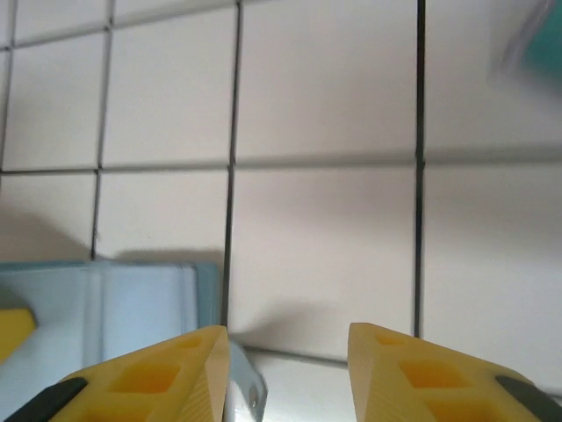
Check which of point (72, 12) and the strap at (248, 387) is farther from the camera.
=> point (72, 12)
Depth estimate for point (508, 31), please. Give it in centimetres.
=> 15.6
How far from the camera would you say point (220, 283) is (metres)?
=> 0.196
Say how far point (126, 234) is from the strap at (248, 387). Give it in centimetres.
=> 11.9
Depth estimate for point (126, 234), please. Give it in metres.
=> 0.220
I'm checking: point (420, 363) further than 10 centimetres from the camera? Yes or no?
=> No.
